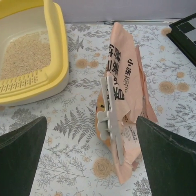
fingertip distance (the upright bag seen at [125, 81]): 179mm.
